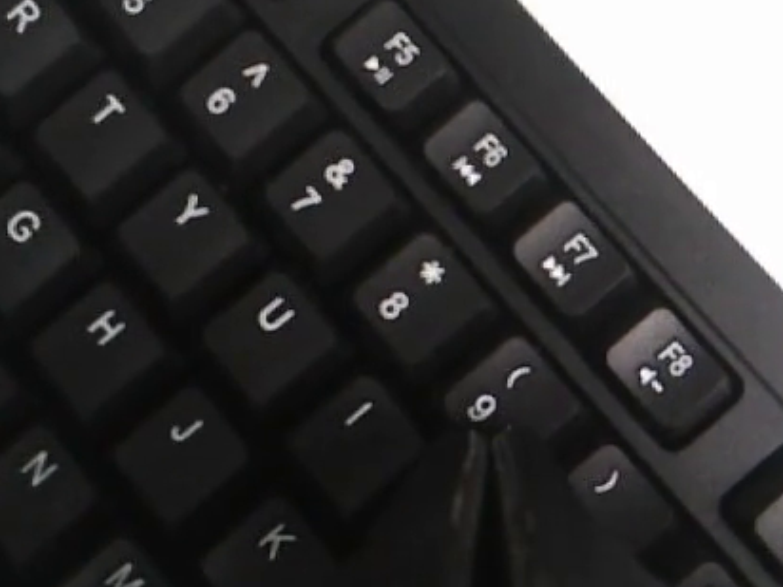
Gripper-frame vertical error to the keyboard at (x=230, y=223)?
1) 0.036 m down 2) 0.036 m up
2)
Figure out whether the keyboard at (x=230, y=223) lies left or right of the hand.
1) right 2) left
2)
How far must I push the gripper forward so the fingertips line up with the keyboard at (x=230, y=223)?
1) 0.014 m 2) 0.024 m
2)
